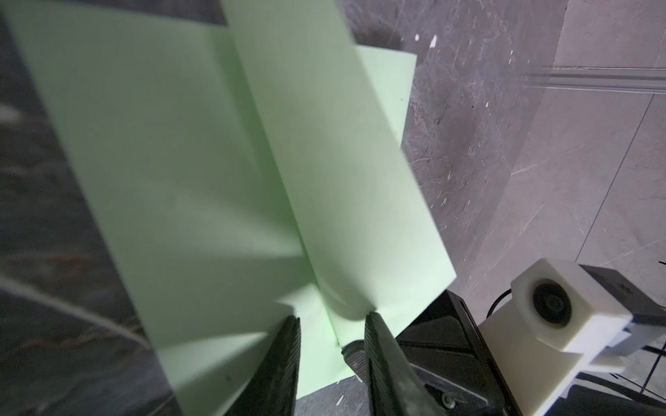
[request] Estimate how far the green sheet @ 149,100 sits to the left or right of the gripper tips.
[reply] It's 32 mm to the left.
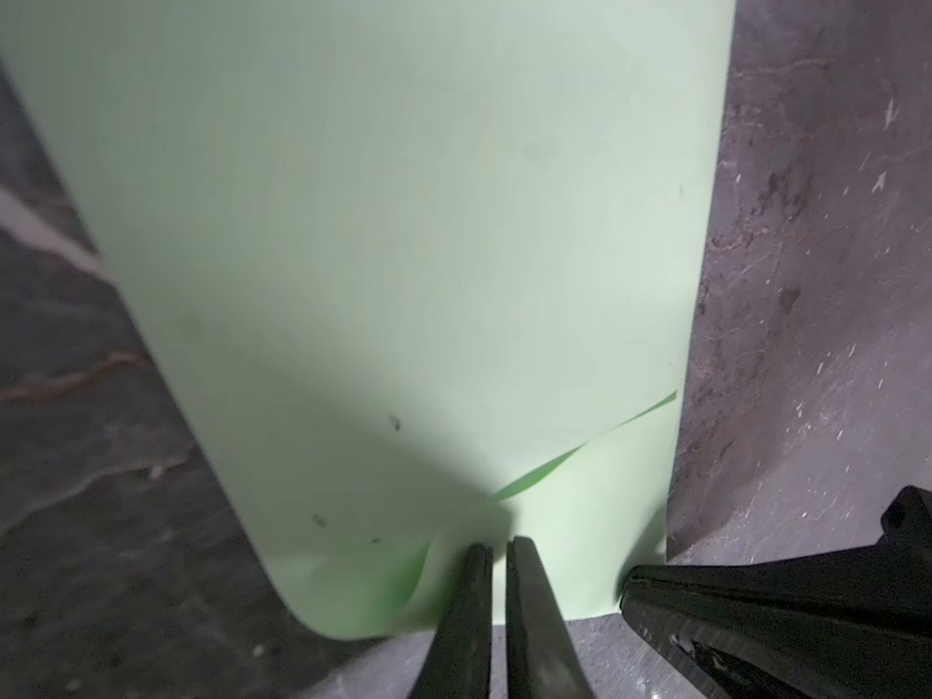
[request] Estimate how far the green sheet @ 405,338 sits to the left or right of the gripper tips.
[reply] It's 14 mm to the left.
